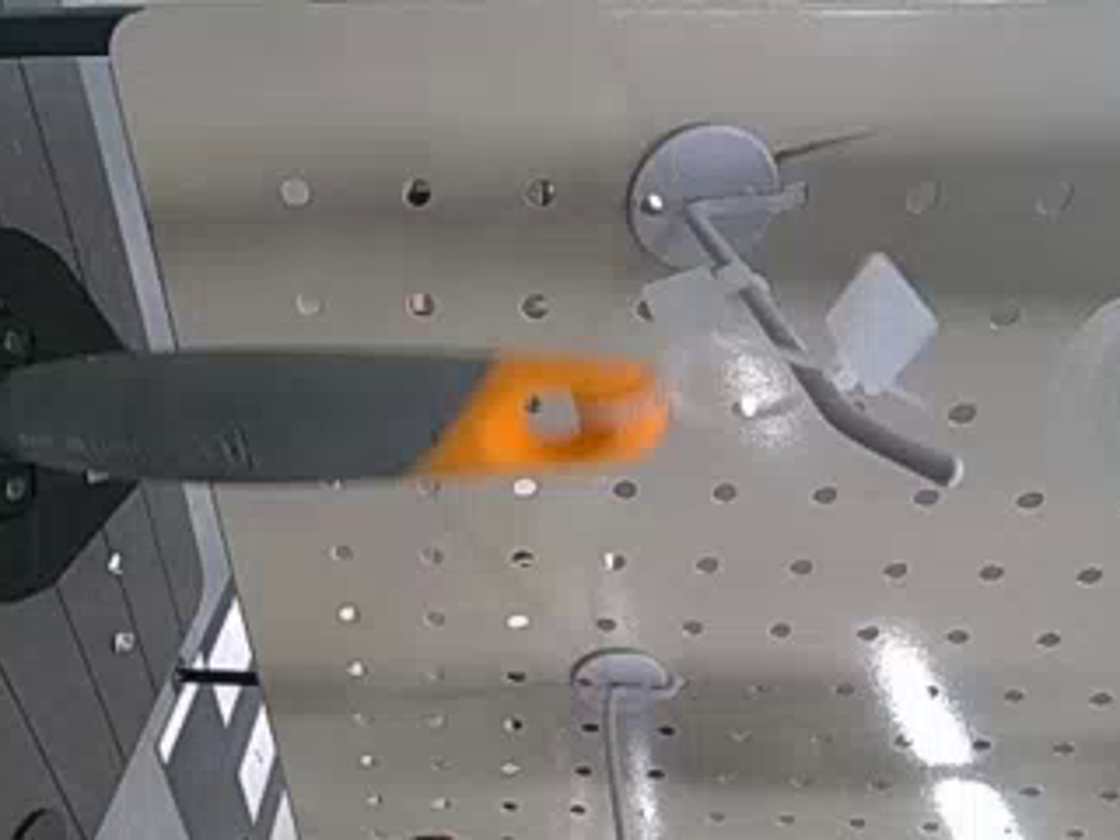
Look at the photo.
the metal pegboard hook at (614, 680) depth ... 27.0cm.
